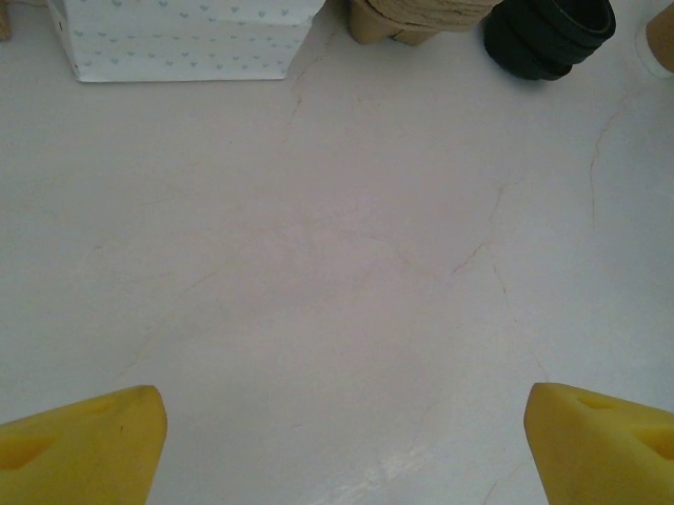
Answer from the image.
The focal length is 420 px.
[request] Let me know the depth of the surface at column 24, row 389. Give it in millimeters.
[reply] In camera coordinates, the surface at column 24, row 389 has a depth of 171 millimeters.
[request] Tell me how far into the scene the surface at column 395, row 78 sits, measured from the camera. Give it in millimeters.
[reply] From where the picture was taken, the surface at column 395, row 78 is about 295 millimeters away.
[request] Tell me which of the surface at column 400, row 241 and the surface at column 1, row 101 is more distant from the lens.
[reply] Between the surface at column 400, row 241 and the surface at column 1, row 101, the object deeper in the scene is the surface at column 400, row 241.
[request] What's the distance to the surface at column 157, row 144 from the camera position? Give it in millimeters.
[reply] From where the picture was taken, the surface at column 157, row 144 is about 217 millimeters away.
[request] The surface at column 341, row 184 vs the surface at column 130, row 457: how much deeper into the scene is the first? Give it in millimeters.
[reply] The extra depth of the surface at column 341, row 184 over the surface at column 130, row 457 is 176 millimeters.
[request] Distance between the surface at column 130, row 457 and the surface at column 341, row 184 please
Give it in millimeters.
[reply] The surface at column 130, row 457 and the surface at column 341, row 184 sit about 199 millimeters from each other.
